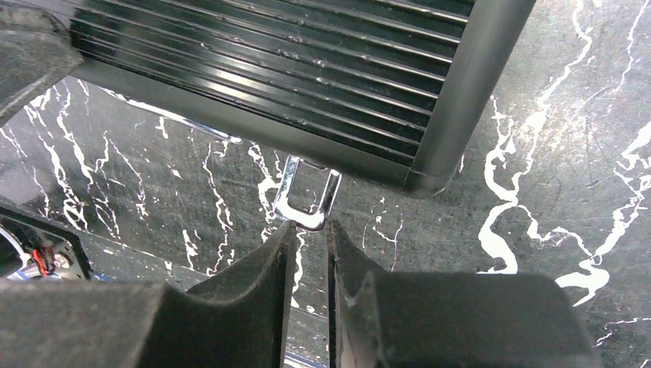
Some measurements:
Give the along-axis distance from the fingertip plane to the silver latch.
A. 5.6 cm B. 2.3 cm C. 3.6 cm D. 1.4 cm
C.
